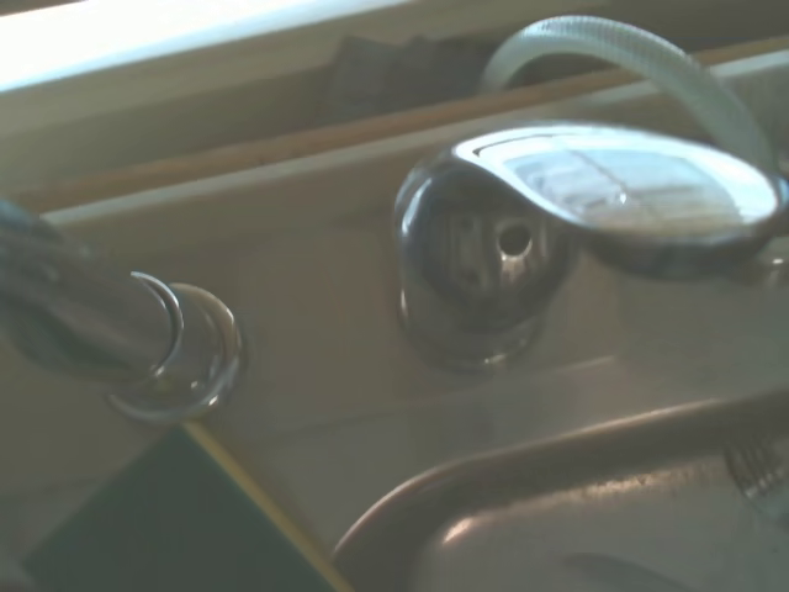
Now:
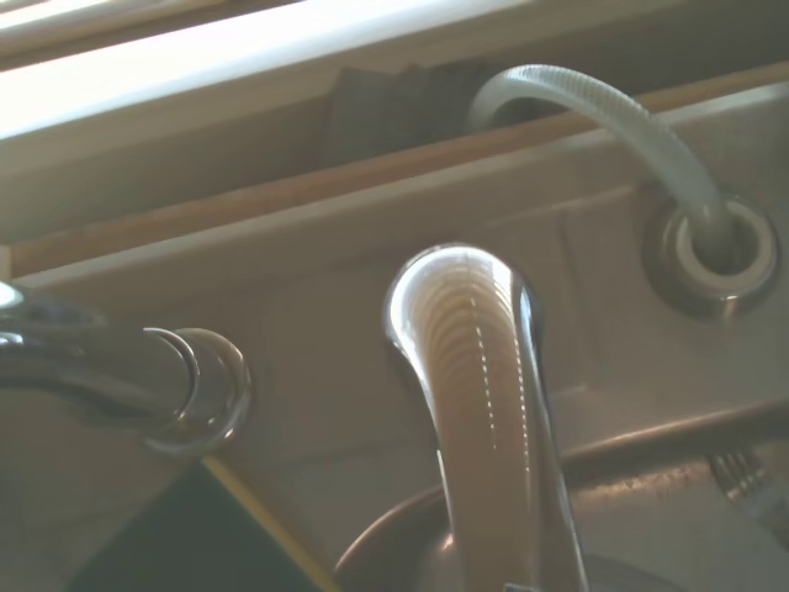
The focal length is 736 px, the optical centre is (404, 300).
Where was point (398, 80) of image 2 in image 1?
[406, 47]
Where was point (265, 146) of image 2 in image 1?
[263, 114]
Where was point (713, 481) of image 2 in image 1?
[730, 479]
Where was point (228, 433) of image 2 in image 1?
[213, 401]
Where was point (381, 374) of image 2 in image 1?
[385, 340]
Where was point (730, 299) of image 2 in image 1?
[776, 263]
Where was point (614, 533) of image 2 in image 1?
[624, 534]
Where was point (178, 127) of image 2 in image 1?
[170, 90]
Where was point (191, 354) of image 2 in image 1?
[176, 304]
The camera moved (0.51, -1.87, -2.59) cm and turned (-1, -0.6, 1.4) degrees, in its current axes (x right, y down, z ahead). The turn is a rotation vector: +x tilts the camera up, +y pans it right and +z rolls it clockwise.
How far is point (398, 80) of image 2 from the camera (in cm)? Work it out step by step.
Match in image 1: (406, 47)
Lens distortion: small
Corrected for the turn = (406, 47) rotated by (1, 0.6, -1.4) degrees = (407, 32)
Parallax in y = 32 - 80 = -48 px
Pixels from centre = 32 - 300 = -268 px
Depth = (focal length * move down - pixels from centre * move ahead) / parallax = (736 * (-1.87) - (-268) * (-2.59)) / (-48) = (-1376.32 - 694.12) / (-48) = -2070.44 / (-48) = 43.1 cm
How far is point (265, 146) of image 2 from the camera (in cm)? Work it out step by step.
Match in image 1: (263, 114)
Lens distortion: small
Corrected for the turn = (263, 114) rotated by (1, 0.6, -1.4) degrees = (266, 104)
Parallax in y = 104 - 146 = -42 px
Pixels from centre = 104 - 300 = -196 px
Depth = (focal length * move down - pixels from centre * move ahead) / parallax = (736 * (-1.87) - (-196) * (-2.59)) / (-42) = (-1376.32 - 507.64) / (-42) = -1883.96 / (-42) = 44.9 cm
